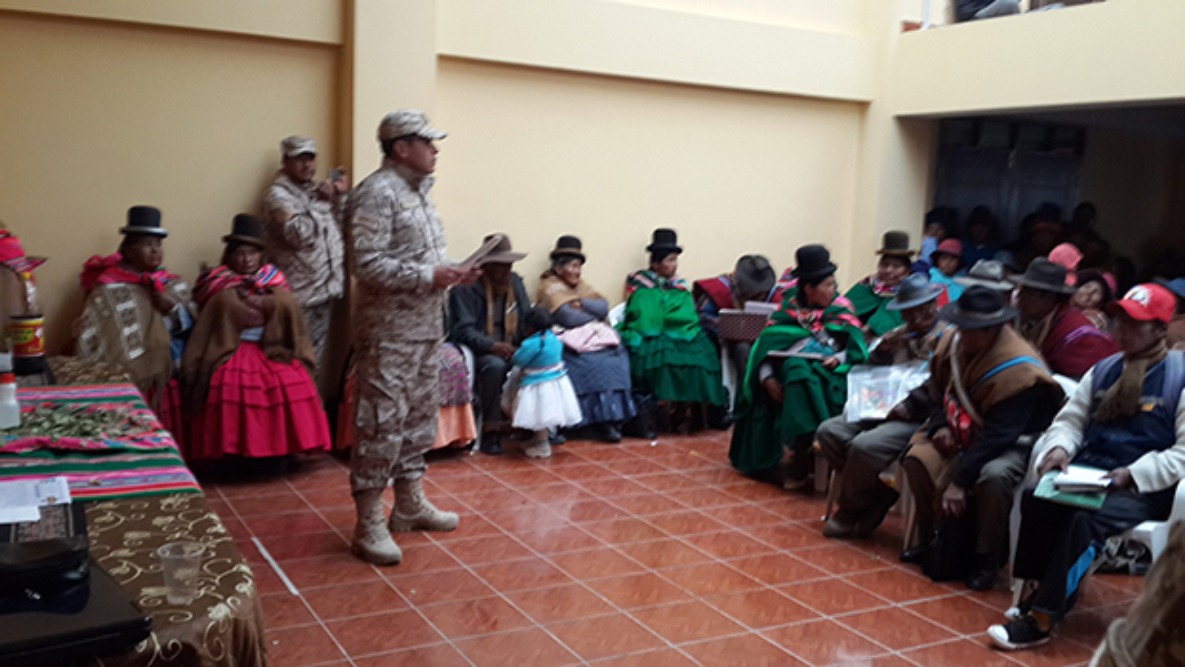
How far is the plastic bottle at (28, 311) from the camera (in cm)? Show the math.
Edge pixels: (10, 269), (21, 378)
True span ≈ 36.1 cm
Apparent span = √((21 − 10)² + (378 − 269)²) = 110 px
Focal length ≈ 1020 px
Depth = focal length × true span ÷ apparent span = 1020 × 36.1 ÷ 110 = 334.7 cm
